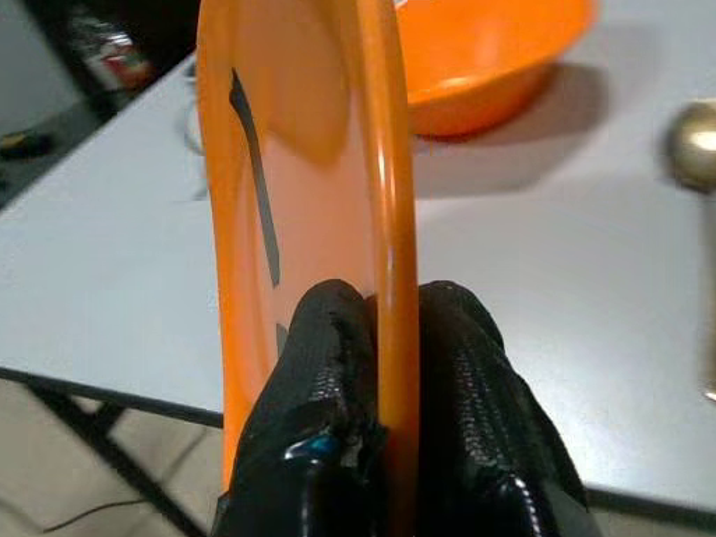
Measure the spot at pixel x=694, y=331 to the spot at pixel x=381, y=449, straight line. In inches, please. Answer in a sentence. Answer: The spot at pixel x=694, y=331 and the spot at pixel x=381, y=449 sit about 8.1 in from each other.
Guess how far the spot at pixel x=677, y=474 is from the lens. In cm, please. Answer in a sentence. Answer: The range from the camera to the spot at pixel x=677, y=474 is 19.1 cm.
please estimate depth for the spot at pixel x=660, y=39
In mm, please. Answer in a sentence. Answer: Along the camera's viewing axis, the spot at pixel x=660, y=39 is 394 mm out.
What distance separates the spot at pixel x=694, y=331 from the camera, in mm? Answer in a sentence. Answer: The distance from the camera to the spot at pixel x=694, y=331 is 223 mm.
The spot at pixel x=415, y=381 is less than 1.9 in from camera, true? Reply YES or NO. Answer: NO
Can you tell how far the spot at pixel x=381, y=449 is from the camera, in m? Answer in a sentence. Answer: From the lens, the spot at pixel x=381, y=449 is about 0.062 m away.
